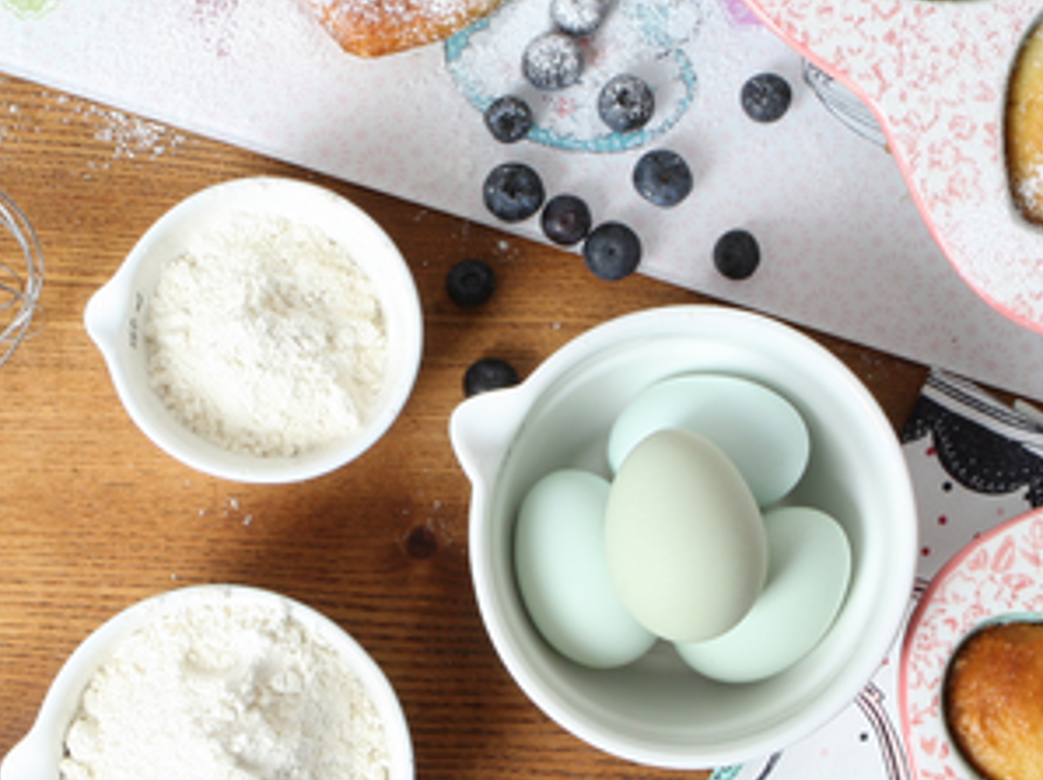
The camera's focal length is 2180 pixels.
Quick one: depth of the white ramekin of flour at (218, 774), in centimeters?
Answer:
The white ramekin of flour at (218, 774) sits about 57 cm away.
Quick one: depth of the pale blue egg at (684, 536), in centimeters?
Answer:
The pale blue egg at (684, 536) sits about 52 cm away.
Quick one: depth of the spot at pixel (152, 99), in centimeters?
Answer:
The spot at pixel (152, 99) sits about 63 cm away.
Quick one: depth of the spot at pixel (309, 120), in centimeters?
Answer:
The spot at pixel (309, 120) sits about 63 cm away.
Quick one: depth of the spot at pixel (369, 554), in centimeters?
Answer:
The spot at pixel (369, 554) sits about 62 cm away.
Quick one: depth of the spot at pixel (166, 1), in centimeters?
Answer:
The spot at pixel (166, 1) sits about 63 cm away.
